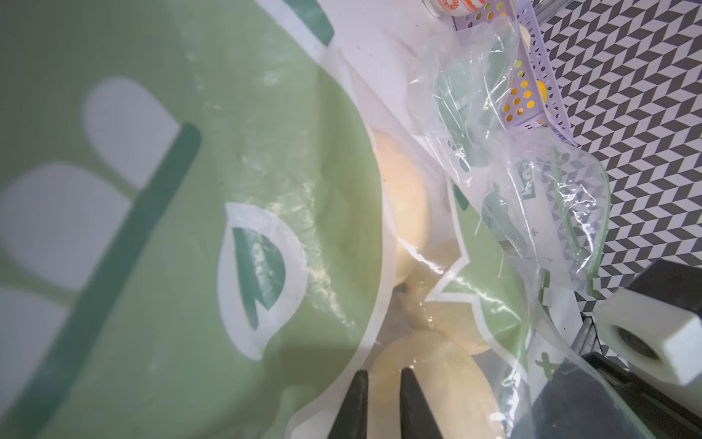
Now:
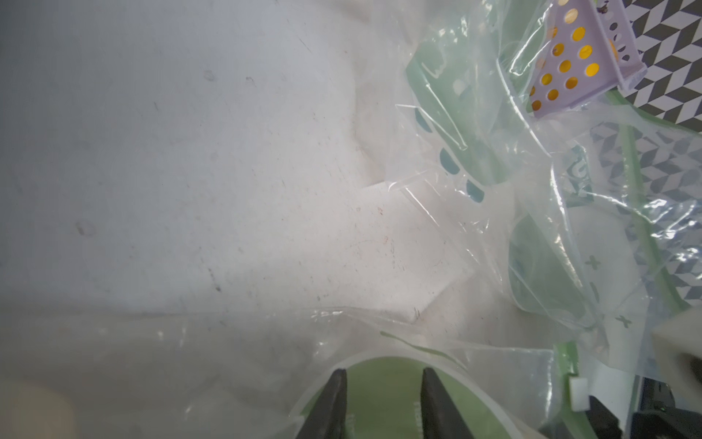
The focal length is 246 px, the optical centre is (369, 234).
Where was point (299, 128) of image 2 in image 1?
[382, 80]
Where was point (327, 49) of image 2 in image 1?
[397, 56]
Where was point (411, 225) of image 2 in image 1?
[426, 154]
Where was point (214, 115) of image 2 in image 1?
[353, 56]
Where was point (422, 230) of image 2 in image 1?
[431, 160]
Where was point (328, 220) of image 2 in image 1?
[389, 125]
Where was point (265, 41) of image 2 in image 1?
[373, 39]
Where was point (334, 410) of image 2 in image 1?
on the gripper
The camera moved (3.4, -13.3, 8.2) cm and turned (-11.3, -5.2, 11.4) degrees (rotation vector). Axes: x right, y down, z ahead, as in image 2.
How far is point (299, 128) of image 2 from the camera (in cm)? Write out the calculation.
Same point in image 1: (382, 80)
Lens distortion: small, but non-square pixels can throw off triangulation
Estimated depth: about 11.9 cm
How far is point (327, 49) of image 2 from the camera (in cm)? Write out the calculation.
Same point in image 1: (397, 56)
Lens distortion: small, but non-square pixels can throw off triangulation
Estimated depth: about 13.7 cm
